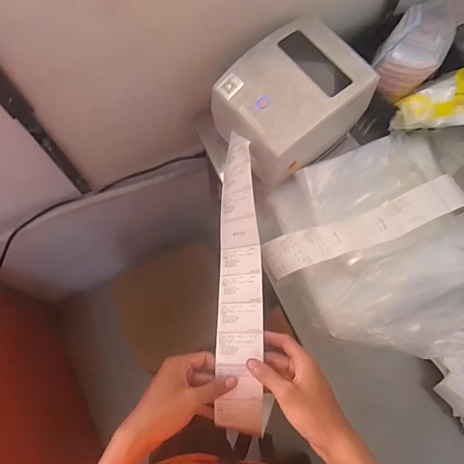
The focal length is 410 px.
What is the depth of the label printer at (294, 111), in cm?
69.8
